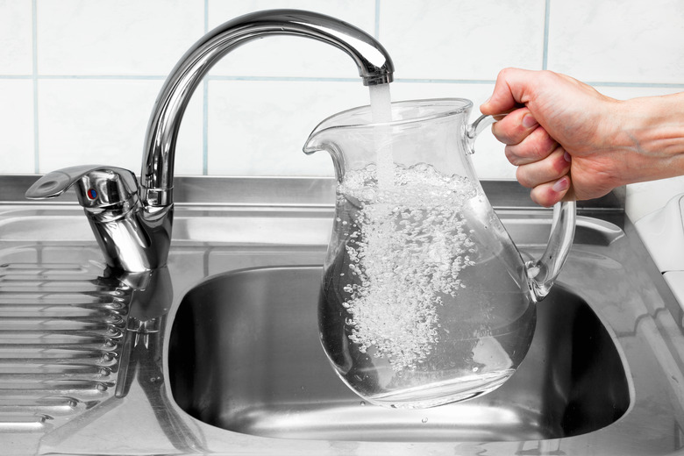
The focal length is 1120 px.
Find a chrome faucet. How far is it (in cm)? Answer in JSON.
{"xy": [153, 202], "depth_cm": 93.2}
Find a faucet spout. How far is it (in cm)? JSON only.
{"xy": [212, 53], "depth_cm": 88.6}
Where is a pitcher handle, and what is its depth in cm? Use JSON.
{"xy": [557, 235], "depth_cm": 72.5}
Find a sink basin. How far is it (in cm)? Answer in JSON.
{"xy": [305, 399], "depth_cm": 98.1}
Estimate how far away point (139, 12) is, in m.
1.051
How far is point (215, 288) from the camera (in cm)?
95.8
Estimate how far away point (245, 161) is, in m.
1.087
